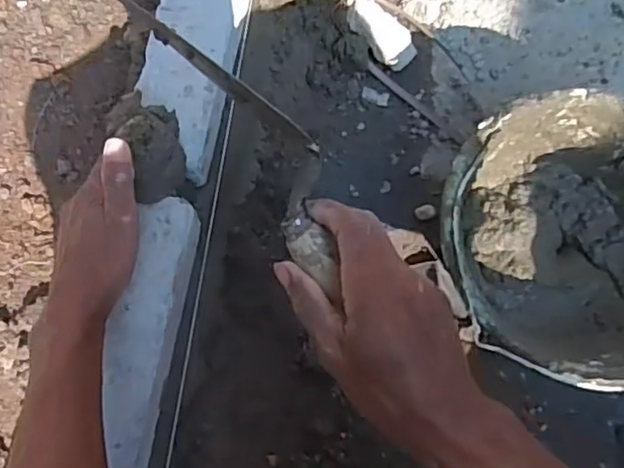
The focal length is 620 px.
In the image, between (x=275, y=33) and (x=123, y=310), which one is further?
(x=275, y=33)

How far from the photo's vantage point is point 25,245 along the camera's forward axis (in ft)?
2.120

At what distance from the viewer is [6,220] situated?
2.130ft

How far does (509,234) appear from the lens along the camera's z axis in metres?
0.669

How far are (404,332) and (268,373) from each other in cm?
32.8

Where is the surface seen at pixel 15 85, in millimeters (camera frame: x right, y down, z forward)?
(-345, -172, 668)

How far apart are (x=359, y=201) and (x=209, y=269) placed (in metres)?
0.195

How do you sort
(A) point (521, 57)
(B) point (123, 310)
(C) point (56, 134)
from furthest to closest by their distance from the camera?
1. (A) point (521, 57)
2. (C) point (56, 134)
3. (B) point (123, 310)

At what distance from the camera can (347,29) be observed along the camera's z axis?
73.2 cm

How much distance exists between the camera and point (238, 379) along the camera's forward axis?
650 mm

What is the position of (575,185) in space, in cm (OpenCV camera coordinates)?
(27.3, -5.6, 70.3)

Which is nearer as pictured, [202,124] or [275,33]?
[202,124]

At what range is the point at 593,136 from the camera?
0.639 m

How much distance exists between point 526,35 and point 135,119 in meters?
0.520

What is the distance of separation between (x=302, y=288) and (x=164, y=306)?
0.574ft

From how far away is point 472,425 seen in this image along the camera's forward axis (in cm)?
35.2

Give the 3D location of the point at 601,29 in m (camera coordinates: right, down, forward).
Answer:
(0.347, -0.253, 0.790)

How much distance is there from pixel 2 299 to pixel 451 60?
58.0 cm

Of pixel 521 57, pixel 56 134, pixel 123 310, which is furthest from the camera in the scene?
pixel 521 57

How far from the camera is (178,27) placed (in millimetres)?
557

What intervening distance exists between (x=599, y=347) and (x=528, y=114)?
0.220 meters

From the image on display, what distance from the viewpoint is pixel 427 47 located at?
2.502ft
